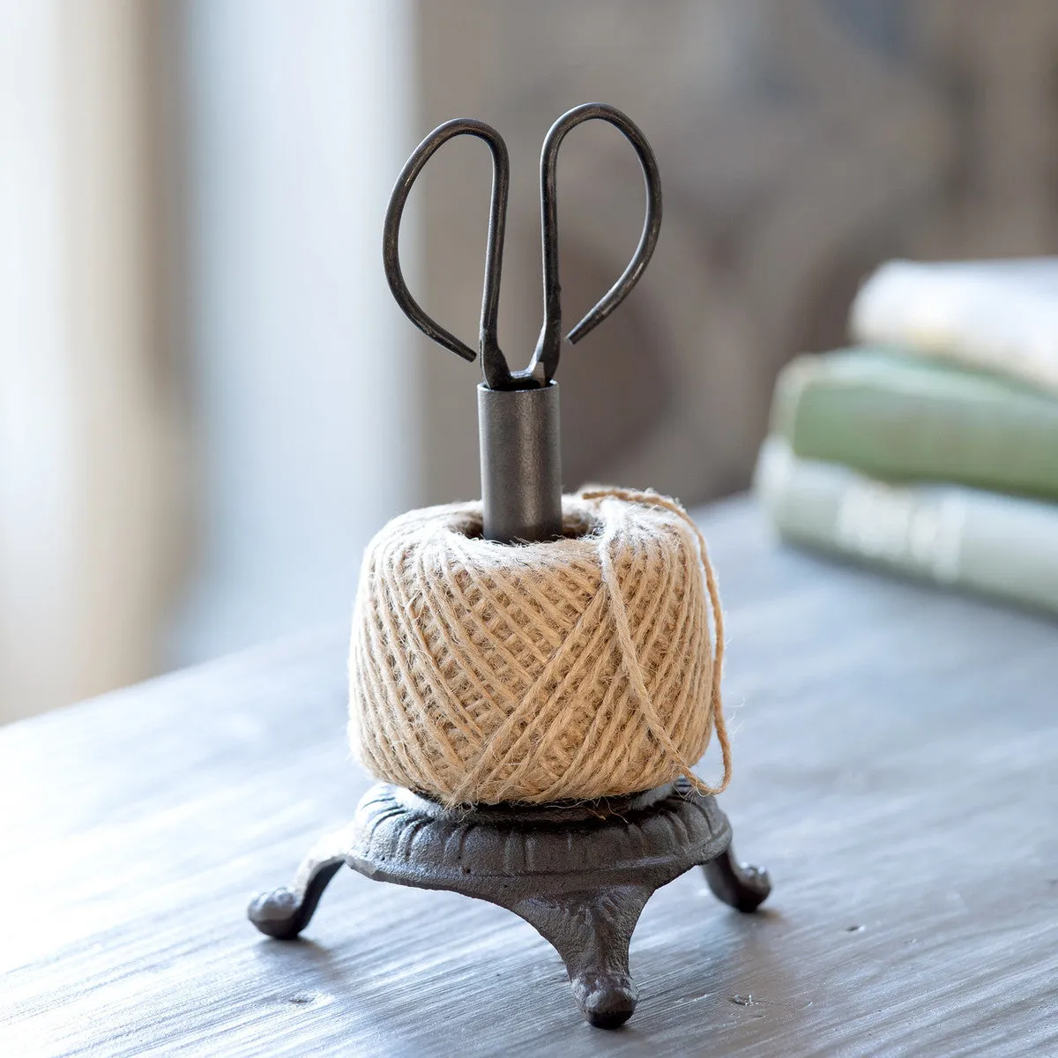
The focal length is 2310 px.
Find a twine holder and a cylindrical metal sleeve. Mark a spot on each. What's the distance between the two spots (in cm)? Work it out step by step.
Twine holder: at (534, 661), depth ≈ 52.4 cm
Cylindrical metal sleeve: at (519, 462), depth ≈ 54.4 cm
Gap in the image plane ≈ 4.6 cm
Depth gap = 54.4 - 52.4 = 2.0 cm
Straight-line distance = √(gap in the image plane² + depth gap²) = √(4.6² + 2.0²) = 5.0 cm
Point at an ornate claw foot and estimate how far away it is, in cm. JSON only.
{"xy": [592, 946], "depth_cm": 53.1}
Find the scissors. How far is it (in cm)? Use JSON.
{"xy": [496, 244], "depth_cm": 52.9}
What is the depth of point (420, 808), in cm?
55.6
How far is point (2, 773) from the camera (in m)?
0.685
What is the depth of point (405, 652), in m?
0.537
